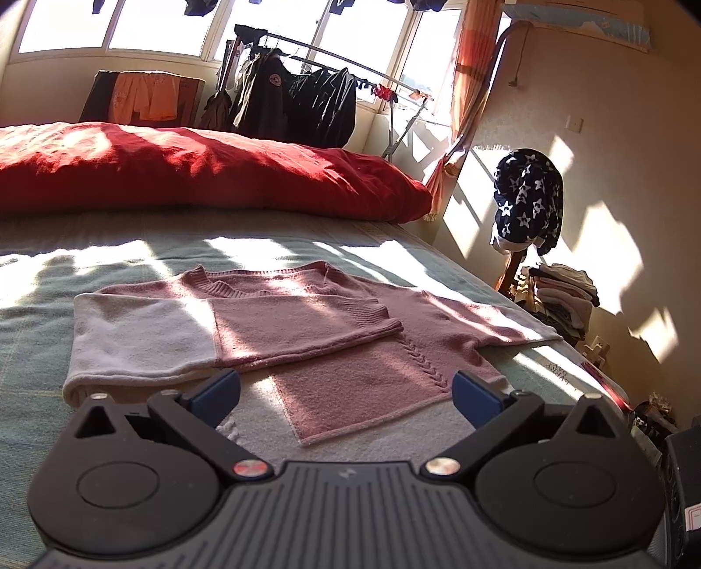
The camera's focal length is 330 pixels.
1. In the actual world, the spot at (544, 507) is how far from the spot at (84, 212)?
72.2 cm
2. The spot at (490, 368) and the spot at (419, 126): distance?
236.7 cm
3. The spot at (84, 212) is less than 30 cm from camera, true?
nope
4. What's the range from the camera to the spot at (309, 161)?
85.6 cm
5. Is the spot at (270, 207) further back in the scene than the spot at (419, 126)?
nope
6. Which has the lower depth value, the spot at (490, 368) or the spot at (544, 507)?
the spot at (544, 507)
